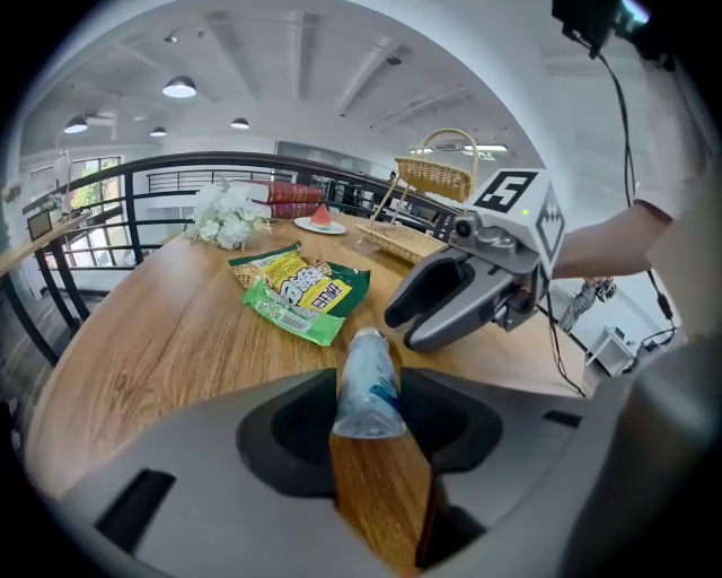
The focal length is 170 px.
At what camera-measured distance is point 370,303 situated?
0.232 metres

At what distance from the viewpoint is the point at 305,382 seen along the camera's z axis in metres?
0.072

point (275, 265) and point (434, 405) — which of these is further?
point (275, 265)

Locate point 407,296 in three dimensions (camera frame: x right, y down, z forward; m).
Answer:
(0.044, 0.008, 0.168)

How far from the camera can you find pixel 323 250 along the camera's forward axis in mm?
343

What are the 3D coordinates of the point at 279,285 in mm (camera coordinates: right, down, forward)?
(-102, -4, 193)

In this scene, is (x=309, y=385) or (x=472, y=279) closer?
(x=309, y=385)

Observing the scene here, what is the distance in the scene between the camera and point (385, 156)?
4.924 m

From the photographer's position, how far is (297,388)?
0.064 meters

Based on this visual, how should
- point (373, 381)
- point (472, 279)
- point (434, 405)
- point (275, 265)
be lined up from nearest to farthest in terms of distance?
point (434, 405) < point (373, 381) < point (472, 279) < point (275, 265)

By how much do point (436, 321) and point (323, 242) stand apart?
327mm

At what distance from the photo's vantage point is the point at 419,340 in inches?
4.92

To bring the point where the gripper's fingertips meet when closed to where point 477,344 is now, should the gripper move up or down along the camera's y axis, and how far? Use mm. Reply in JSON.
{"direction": "down", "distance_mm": 28}

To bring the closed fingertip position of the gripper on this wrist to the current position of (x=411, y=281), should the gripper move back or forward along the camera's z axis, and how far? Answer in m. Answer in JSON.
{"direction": "forward", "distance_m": 0.066}

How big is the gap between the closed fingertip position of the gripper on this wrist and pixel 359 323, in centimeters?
8.4

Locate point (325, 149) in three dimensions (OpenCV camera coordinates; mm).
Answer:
(-1218, -4377, 4458)

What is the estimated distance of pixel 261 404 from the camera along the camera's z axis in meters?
0.046

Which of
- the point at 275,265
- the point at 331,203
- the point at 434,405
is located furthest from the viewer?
the point at 331,203

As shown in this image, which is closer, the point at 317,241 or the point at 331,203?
the point at 317,241

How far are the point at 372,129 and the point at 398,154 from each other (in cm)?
121.1

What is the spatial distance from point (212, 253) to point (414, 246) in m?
0.481

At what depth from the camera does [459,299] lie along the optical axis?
125mm

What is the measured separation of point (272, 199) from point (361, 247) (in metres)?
0.272

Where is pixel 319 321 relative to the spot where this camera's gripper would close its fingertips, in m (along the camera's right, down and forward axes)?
(-0.049, -0.022, 0.045)

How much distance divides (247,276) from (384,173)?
21.007 ft

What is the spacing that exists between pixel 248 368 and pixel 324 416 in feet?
0.260

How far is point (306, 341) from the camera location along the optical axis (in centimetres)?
15.0
